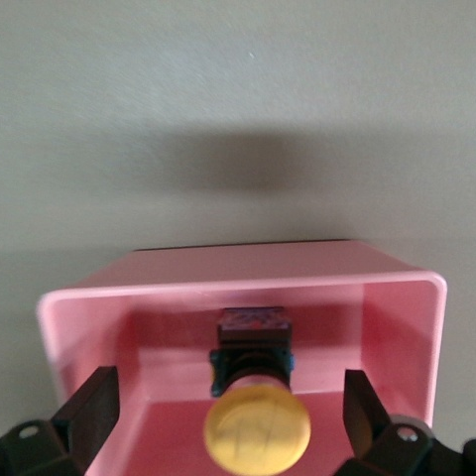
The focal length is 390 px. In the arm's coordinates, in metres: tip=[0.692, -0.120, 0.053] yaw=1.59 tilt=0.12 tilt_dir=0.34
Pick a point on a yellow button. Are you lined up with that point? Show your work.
Yellow button: at (256, 425)
Where the gripper would land: (235, 379)
Gap right in the image ≈ 0.008 m
Gap up in the image ≈ 0.000 m
Image right, in the arm's axes = (cos(yaw), sin(yaw)) = (cos(1.59), sin(1.59)) = (-0.019, 1.000)
Image up, in the arm's axes = (-sin(yaw), cos(yaw)) = (-1.000, -0.019)
Move = gap right × image right + gap up × image up = 0.008 × (-0.019, 1.000) + 0.000 × (-1.000, -0.019) = (0.000, 0.008) m
Goal = tip + move = (0.692, -0.120) + (0.000, 0.008) = (0.692, -0.112) m
Distance to move = √(0.000² + 0.008²) = 0.008 m
Lined up (within 0.02 m)? 0.008 < 0.02, so yes
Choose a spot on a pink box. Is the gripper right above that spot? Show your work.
Pink box: at (239, 273)
Where the gripper would land: (235, 379)
Gap right in the image ≈ 0.003 m
Gap up in the image ≈ 0.047 m
Image right, in the arm's axes = (cos(yaw), sin(yaw)) = (cos(1.59), sin(1.59)) = (-0.019, 1.000)
Image up, in the arm's axes = (-sin(yaw), cos(yaw)) = (-1.000, -0.019)
Move = gap right × image right + gap up × image up = 0.003 × (-0.019, 1.000) + 0.047 × (-1.000, -0.019) = (-0.047, 0.002) m
Goal = tip + move = (0.692, -0.120) + (-0.047, 0.002) = (0.645, -0.118) m
Distance to move = √((-0.047)² + 0.002²) = 0.047 m
Lined up (within 0.02 m)? 0.047 ≥ 0.02, so no
